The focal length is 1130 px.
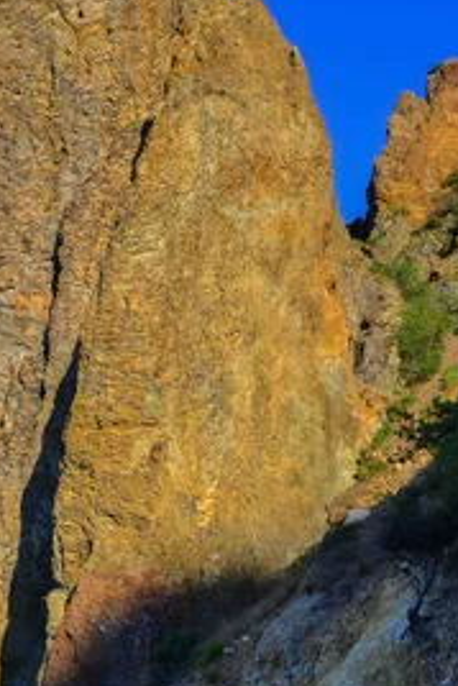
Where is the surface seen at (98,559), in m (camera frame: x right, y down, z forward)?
(-3.37, 5.58, 28.79)

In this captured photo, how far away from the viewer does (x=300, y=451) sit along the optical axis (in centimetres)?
3203

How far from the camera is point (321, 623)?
63.2 feet

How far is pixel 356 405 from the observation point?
35.8m

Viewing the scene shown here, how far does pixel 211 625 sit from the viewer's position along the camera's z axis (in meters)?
27.0

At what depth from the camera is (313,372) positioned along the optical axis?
33.8 m

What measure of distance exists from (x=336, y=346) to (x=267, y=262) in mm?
3879

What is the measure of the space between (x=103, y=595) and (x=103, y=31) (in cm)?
1958

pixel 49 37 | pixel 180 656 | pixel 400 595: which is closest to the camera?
pixel 400 595

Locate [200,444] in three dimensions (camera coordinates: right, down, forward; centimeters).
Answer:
(-75, 270, 3003)

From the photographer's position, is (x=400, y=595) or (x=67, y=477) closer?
(x=400, y=595)

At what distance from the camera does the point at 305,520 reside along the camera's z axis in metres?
30.7

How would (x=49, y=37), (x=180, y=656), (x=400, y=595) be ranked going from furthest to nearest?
(x=49, y=37) > (x=180, y=656) > (x=400, y=595)

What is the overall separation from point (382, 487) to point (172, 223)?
9.30 metres

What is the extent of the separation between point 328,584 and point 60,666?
10295 millimetres

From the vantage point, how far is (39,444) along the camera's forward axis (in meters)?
33.8

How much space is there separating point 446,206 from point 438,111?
21.5ft

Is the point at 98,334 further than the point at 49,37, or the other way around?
the point at 49,37

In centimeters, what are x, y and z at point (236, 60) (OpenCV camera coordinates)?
(22, -847, 3505)

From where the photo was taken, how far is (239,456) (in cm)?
3045

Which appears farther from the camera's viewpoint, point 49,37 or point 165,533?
point 49,37

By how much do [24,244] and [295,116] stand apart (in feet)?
31.6

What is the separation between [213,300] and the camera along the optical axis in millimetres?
31403
